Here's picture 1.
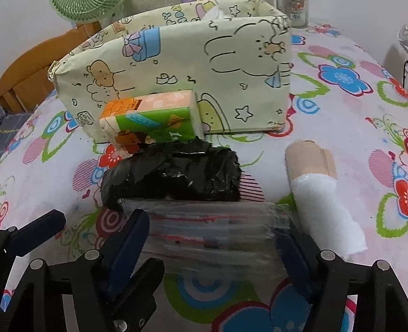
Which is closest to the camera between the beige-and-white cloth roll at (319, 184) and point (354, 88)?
Of the beige-and-white cloth roll at (319, 184) and point (354, 88), the lower depth value goes to the beige-and-white cloth roll at (319, 184).
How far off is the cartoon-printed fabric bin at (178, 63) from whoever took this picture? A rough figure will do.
From the lens, the cartoon-printed fabric bin at (178, 63) is about 124mm away.
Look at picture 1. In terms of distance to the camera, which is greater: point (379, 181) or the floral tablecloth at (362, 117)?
Seen from the camera, of point (379, 181) and the floral tablecloth at (362, 117) the further one is the floral tablecloth at (362, 117).
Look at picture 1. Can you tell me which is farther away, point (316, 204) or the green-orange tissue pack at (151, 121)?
Of the pair point (316, 204) and the green-orange tissue pack at (151, 121), the one farther out is the green-orange tissue pack at (151, 121).
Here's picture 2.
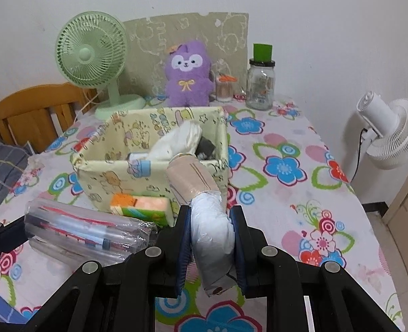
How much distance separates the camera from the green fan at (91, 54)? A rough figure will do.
The photo places the green fan at (91, 54) at a depth of 399mm.
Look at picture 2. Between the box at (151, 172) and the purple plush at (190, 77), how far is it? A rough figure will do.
The vector from the purple plush at (190, 77) to the box at (151, 172) has a length of 403mm.
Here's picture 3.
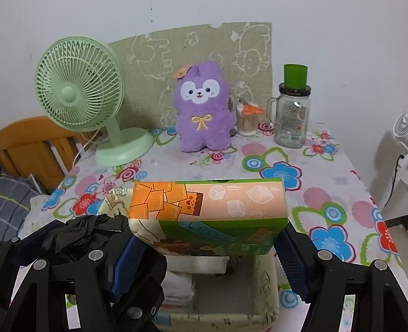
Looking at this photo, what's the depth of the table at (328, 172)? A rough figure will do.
By my estimate, the table at (328, 172) is 369mm from the camera.
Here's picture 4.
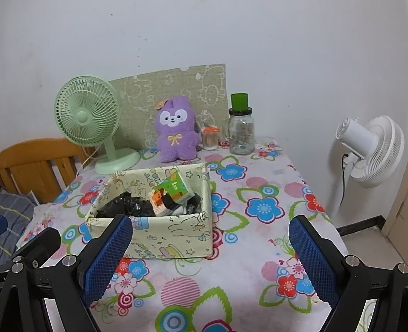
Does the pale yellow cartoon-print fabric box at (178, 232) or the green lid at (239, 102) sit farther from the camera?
Of the pale yellow cartoon-print fabric box at (178, 232) and the green lid at (239, 102), the more distant from the viewpoint is the green lid.
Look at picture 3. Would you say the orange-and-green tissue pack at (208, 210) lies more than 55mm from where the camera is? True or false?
True
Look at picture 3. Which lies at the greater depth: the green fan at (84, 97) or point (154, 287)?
Measured from the camera, the farther of the green fan at (84, 97) and point (154, 287) is the green fan at (84, 97).
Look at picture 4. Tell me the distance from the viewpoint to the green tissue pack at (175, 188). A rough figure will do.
The distance from the camera to the green tissue pack at (175, 188) comes out to 337mm.
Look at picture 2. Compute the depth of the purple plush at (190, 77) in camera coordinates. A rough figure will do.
The camera sees the purple plush at (190, 77) at a depth of 536mm.
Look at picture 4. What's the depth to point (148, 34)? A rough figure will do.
From where the picture was taken, point (148, 34) is about 594mm away.
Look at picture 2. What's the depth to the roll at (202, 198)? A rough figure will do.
Relative to the camera, the roll at (202, 198) sits at a depth of 119mm.
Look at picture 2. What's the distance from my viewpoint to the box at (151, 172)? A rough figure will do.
Seen from the camera, the box at (151, 172) lies at a depth of 221mm.
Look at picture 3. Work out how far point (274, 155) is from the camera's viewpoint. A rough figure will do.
From the lens, point (274, 155) is about 435mm away.
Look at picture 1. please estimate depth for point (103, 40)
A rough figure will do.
From the lens, point (103, 40) is about 192mm away.
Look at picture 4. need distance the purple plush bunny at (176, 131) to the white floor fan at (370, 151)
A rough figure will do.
Taking depth into account, the purple plush bunny at (176, 131) and the white floor fan at (370, 151) are 684mm apart.
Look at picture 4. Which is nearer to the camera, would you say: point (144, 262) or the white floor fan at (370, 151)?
Looking at point (144, 262) and the white floor fan at (370, 151), the camera sits closer to point (144, 262).
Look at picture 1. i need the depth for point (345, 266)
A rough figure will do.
Point (345, 266) has a depth from the camera of 59mm.
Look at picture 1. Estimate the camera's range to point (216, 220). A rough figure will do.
Measured from the camera, point (216, 220) is 102mm away.
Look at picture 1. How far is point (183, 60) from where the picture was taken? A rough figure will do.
From where the picture was taken, point (183, 60) is about 122mm away.
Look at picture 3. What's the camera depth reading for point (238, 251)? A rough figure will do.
The distance between the lens and point (238, 251) is 104mm.
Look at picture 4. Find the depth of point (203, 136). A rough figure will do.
Point (203, 136) has a depth from the camera of 680mm.
